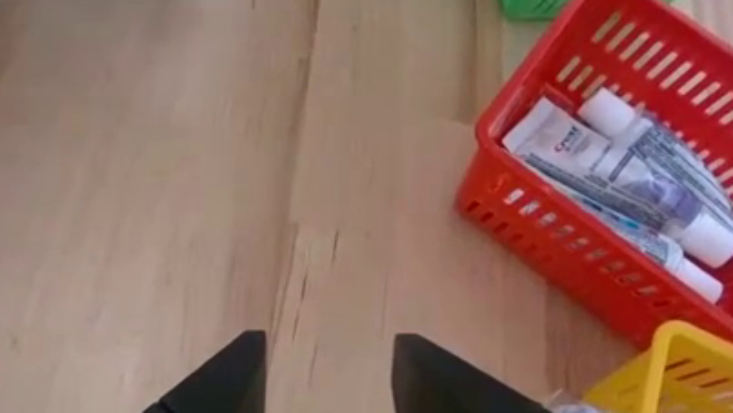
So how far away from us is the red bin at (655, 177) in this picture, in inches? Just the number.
10.2
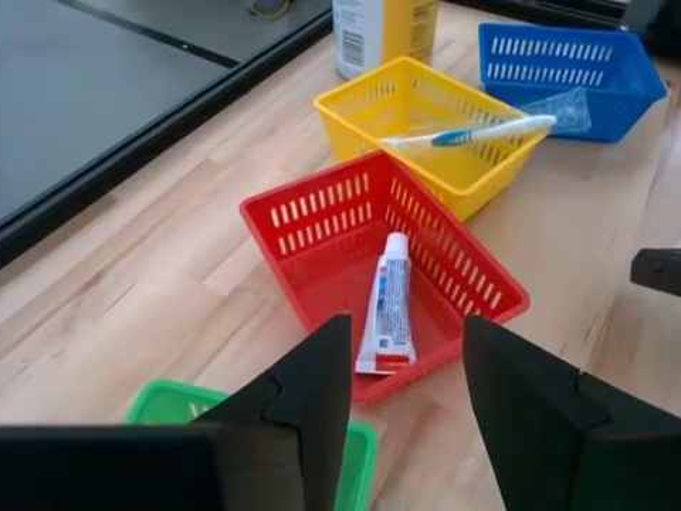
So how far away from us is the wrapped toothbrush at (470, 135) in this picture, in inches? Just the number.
13.7
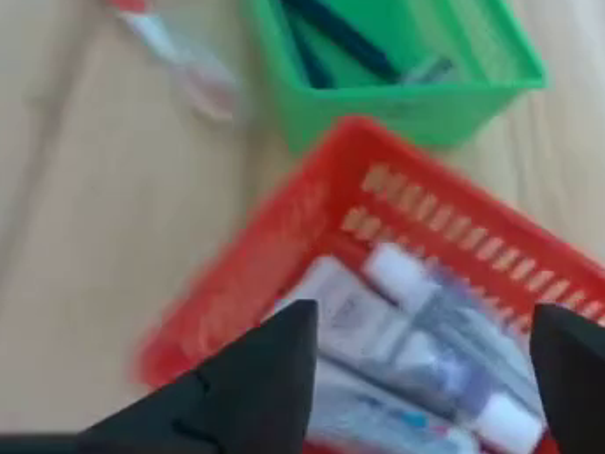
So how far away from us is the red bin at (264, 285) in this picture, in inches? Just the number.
7.6
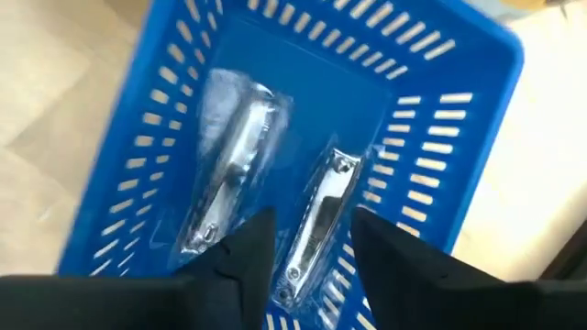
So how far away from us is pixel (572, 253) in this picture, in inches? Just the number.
7.8
